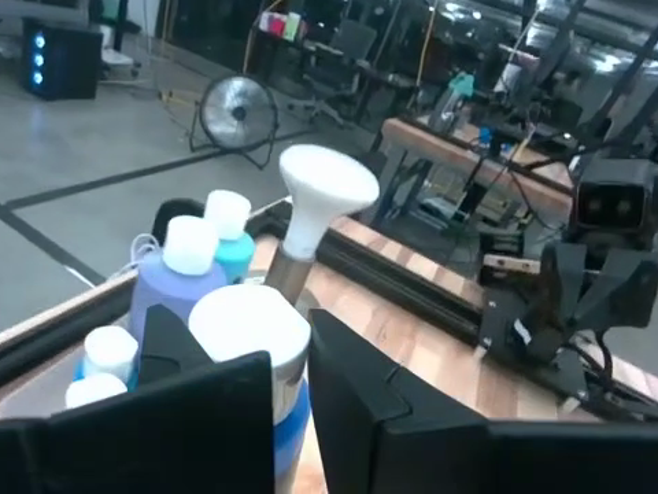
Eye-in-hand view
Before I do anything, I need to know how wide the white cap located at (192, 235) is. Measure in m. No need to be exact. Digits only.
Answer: 0.03
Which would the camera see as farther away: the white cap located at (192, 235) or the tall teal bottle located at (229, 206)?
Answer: tall teal bottle
